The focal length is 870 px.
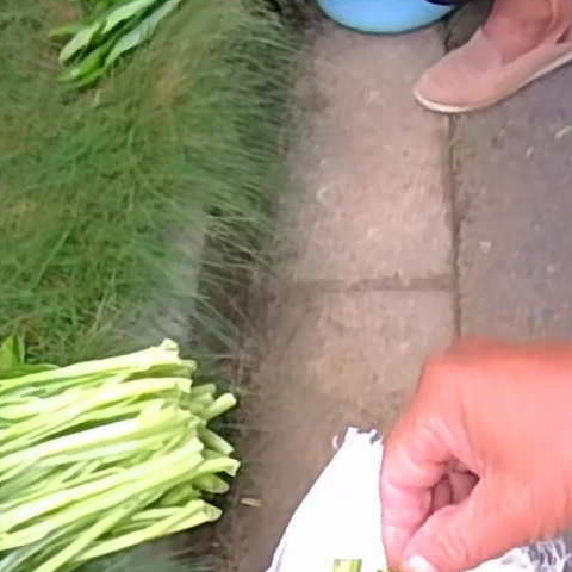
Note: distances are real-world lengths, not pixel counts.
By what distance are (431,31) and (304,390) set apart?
61.4cm

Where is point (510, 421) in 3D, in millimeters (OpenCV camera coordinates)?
(73, 44, 282)

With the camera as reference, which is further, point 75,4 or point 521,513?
point 75,4

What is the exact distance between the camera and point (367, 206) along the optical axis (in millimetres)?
1081

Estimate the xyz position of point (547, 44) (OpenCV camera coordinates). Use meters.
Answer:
(0.336, -0.310, 1.107)

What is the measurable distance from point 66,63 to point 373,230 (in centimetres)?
48.7

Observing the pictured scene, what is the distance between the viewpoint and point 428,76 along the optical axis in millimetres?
1144

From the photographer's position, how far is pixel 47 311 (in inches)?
33.65

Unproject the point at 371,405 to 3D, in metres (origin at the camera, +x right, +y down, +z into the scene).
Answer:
(0.088, 0.123, 0.893)

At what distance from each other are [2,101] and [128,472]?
69.4 centimetres

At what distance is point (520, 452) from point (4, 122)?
1.005 meters

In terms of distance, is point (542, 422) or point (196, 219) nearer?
point (542, 422)

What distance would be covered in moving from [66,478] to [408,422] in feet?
1.340

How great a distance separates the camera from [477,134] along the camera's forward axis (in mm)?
1125

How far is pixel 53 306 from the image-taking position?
33.66 inches

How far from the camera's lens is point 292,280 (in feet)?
3.330

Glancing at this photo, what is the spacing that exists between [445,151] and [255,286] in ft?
1.017

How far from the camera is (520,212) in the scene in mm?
1029

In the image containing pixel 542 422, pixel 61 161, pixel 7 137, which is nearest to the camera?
pixel 542 422

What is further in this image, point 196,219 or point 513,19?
point 513,19

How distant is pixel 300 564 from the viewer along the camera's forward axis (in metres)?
0.771

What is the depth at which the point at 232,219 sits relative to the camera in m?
0.926

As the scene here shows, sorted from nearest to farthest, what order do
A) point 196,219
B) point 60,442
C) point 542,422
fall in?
1. point 542,422
2. point 60,442
3. point 196,219
